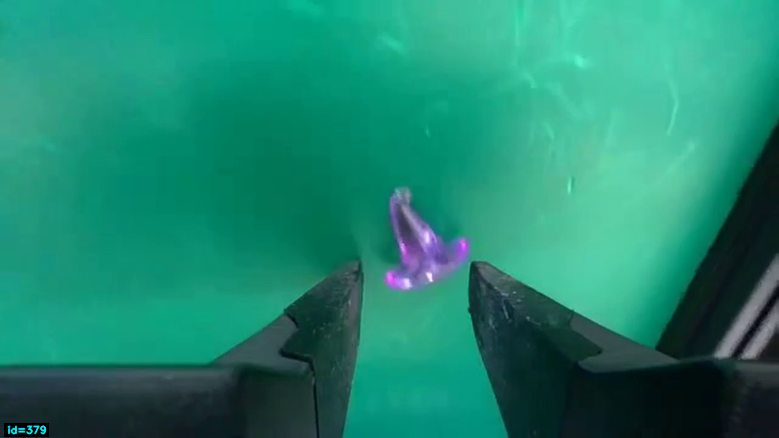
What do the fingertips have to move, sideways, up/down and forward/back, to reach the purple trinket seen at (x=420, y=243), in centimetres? 0.2 cm to the left, 1.1 cm up and 0.4 cm forward in the hand's frame.
